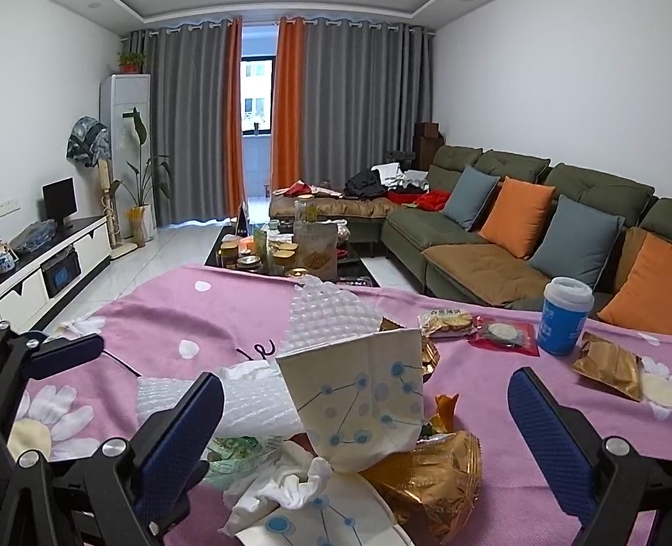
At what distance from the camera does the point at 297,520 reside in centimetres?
13.7

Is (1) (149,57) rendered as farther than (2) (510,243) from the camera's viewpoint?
Yes

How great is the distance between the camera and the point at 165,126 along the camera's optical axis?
3.367 meters

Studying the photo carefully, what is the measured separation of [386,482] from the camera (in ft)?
0.542

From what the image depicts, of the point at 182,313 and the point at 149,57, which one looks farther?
the point at 149,57

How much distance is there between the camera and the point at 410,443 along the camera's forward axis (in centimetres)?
17.8

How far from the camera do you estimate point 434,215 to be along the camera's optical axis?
7.739ft

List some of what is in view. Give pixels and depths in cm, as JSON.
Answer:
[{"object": "blue cup", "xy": [564, 318], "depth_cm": 31.2}]

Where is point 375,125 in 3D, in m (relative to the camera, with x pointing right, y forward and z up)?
(0.428, 3.747, 1.689)

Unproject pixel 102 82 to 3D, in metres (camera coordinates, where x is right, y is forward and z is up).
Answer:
(-2.515, 2.676, 1.990)

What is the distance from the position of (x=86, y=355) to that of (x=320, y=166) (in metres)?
3.872

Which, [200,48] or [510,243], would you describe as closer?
[510,243]

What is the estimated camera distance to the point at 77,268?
2.114 metres

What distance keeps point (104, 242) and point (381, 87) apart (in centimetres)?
329.7

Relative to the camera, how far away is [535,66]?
1929 mm

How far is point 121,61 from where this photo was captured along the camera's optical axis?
269.7cm

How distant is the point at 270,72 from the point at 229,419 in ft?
13.670

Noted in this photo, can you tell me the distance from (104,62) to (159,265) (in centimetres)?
243.5
